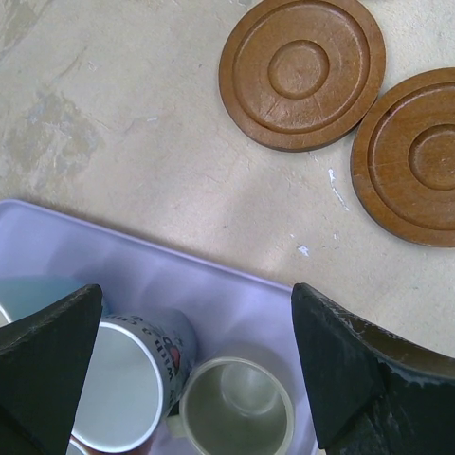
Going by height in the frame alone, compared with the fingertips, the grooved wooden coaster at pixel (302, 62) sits higher.
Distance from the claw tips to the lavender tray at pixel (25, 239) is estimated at 226 millimeters.
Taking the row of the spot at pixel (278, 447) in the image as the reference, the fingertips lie above it.
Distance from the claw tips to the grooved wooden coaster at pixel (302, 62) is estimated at 185 millimeters.
